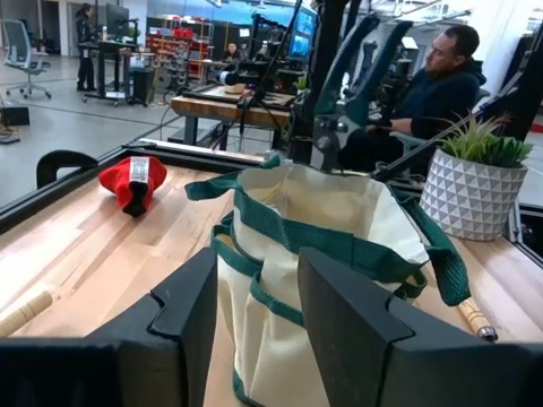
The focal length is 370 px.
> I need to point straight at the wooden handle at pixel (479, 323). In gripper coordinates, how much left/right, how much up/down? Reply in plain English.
The sideways and vertical offset from the gripper's axis to the wooden handle at pixel (479, 323) is 0.252 meters right and 0.187 meters down.
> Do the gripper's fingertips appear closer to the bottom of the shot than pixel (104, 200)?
Yes.
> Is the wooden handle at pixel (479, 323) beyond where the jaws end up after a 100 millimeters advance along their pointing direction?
Yes.
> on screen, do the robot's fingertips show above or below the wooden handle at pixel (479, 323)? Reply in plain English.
The robot's fingertips appear above the wooden handle at pixel (479, 323) in the camera image.
